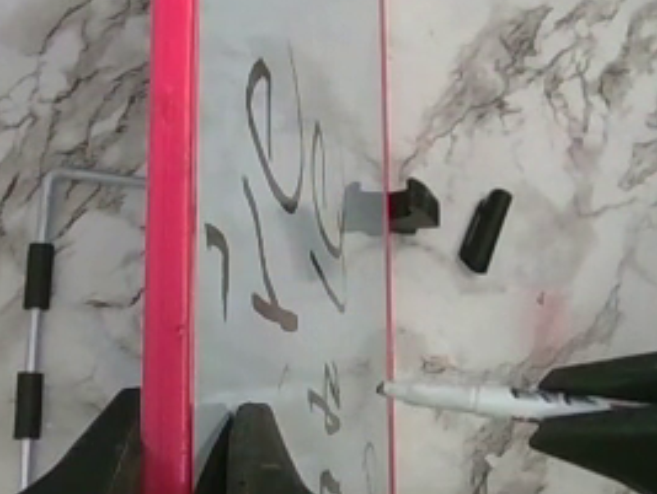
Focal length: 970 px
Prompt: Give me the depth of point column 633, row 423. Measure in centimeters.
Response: About 26.6 cm.

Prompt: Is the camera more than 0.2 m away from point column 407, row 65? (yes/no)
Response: Yes

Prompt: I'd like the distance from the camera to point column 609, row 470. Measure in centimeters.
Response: Somewhere near 28.2 cm.

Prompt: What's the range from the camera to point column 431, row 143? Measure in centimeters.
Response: Point column 431, row 143 sits about 46.7 cm away.

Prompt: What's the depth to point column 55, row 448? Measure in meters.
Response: 0.361 m from the camera.

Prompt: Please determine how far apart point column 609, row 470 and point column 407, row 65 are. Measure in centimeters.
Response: That's roughly 24.7 cm.

